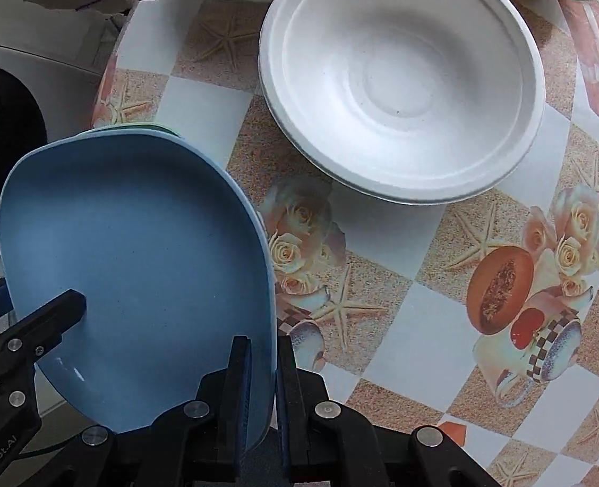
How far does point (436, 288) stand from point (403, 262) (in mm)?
38

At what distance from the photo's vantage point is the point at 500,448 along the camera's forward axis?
10.72 inches

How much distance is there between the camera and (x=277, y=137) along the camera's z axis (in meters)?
0.26

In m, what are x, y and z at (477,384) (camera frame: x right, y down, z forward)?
(0.180, 0.133, 0.268)

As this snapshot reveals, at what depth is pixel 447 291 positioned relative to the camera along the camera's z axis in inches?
10.23

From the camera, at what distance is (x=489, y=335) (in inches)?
10.22

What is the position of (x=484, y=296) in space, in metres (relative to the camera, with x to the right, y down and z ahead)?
(0.165, 0.044, 0.256)

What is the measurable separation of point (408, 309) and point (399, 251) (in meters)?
0.05

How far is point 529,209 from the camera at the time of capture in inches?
9.29

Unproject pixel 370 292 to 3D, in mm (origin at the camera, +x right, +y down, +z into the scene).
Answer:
(60, 41, 270)

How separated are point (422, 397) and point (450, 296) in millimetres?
103

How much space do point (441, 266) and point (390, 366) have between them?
101 millimetres

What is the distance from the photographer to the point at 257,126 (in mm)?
261

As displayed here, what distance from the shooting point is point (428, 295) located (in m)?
0.26

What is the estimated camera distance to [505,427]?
0.881 feet

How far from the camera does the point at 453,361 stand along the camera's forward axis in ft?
0.88

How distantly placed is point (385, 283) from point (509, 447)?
10.66 inches

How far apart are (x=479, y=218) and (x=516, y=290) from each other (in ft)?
0.25
